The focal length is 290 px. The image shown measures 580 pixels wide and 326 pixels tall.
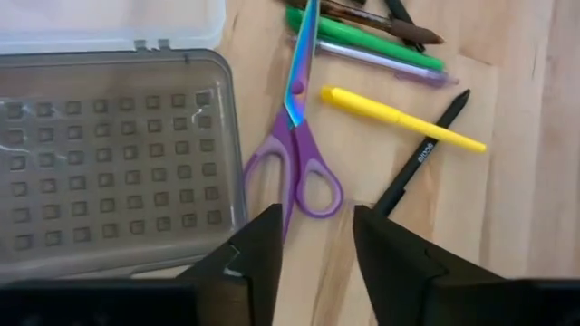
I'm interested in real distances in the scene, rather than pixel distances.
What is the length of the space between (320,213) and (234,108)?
0.10 m

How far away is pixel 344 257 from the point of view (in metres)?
0.22

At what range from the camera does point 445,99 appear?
245mm

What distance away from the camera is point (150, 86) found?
0.20m

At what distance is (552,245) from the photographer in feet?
0.83

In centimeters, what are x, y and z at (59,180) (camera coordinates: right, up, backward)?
(-15.2, -1.0, -19.0)

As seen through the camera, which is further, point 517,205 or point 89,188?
point 517,205

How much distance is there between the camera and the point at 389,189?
228 millimetres

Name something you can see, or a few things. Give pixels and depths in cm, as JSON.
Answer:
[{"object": "green pen", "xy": [362, 38], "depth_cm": 22.8}, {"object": "yellow pen", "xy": [399, 119], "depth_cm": 22.5}]

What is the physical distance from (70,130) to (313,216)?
0.17 meters

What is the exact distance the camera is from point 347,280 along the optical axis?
0.22 m

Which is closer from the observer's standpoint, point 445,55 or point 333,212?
point 333,212

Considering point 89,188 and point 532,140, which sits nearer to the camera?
point 89,188

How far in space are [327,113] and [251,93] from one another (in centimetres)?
6.0

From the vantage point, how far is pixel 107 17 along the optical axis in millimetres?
202

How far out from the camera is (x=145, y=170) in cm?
19.9

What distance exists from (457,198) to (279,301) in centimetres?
16.3

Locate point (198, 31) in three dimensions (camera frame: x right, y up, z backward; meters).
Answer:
(-0.069, 0.098, -0.212)
